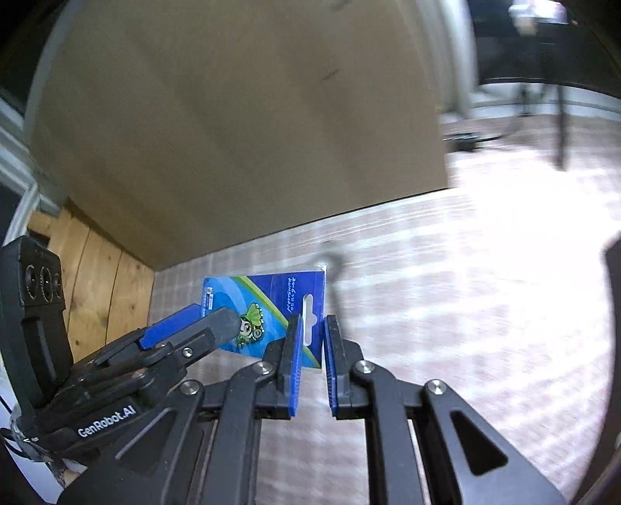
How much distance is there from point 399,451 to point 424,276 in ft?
0.58

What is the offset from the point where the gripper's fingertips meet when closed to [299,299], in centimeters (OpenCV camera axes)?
(-0.8, -1.4, 0.1)

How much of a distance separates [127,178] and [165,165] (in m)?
0.08

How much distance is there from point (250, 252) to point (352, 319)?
0.530 ft

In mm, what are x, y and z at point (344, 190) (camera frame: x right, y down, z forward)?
(35, -71, 243)

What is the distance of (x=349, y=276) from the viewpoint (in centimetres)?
22.9

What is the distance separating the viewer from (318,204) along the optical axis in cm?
26.3

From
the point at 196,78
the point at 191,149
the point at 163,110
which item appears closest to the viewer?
the point at 196,78

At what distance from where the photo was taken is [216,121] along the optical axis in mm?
181

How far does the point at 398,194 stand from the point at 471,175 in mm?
87

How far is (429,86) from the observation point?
0.14m

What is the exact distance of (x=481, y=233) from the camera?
180 millimetres

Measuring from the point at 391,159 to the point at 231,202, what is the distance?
184mm

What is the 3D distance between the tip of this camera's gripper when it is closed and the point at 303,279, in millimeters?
25

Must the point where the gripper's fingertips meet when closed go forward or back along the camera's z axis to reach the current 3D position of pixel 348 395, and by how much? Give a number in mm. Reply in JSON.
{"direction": "back", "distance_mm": 62}

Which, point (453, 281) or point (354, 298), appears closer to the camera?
point (453, 281)

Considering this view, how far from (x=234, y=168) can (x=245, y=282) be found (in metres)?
0.14

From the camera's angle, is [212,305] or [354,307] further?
[354,307]

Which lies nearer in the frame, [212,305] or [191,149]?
[212,305]

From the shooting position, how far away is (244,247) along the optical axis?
1.027ft

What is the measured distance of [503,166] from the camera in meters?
0.18

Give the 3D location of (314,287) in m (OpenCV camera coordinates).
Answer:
(0.002, 0.016, 0.130)

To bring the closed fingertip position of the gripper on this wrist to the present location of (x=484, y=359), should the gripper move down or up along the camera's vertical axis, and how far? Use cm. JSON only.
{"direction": "down", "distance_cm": 4.6}

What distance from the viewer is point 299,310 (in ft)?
0.42

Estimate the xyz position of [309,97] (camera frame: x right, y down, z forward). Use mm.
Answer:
(-1, -130, 163)

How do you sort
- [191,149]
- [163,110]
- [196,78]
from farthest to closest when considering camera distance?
[191,149] → [163,110] → [196,78]

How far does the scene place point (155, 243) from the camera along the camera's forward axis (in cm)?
34.2
